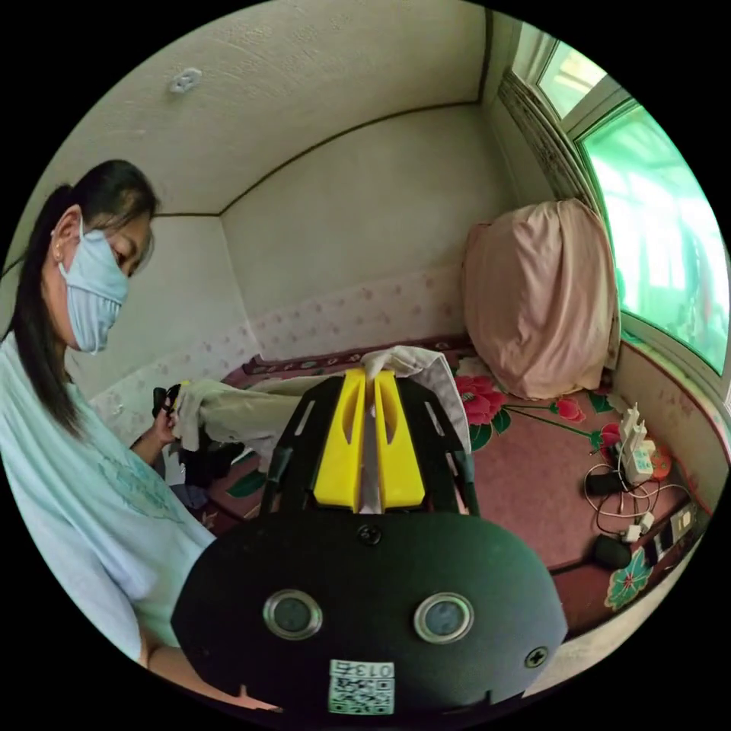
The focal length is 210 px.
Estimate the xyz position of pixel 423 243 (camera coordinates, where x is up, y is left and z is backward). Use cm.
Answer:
(98.0, -42.4, -140.4)

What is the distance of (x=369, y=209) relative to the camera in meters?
1.388

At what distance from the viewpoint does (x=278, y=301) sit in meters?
2.046

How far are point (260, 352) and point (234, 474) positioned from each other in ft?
6.412

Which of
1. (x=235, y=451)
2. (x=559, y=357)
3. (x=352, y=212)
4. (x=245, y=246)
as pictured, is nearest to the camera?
(x=559, y=357)

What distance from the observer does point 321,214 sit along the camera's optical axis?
59.30 inches

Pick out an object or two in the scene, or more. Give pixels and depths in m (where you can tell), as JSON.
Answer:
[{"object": "floral bed cover", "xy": [533, 457], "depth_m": 0.530}, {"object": "light yellow shirt", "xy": [251, 414]}]

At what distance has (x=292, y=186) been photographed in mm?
1430

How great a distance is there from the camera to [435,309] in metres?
1.624

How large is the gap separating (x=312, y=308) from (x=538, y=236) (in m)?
1.842

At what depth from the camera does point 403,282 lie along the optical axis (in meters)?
1.602

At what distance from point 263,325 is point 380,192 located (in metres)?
1.810

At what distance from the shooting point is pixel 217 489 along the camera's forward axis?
0.699m

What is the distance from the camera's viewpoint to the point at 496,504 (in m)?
0.452

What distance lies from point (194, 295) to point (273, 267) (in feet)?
2.932

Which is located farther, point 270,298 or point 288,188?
point 270,298

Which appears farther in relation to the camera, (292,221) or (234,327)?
(234,327)

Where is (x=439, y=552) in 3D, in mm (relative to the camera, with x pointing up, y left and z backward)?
(-44, -18, -40)
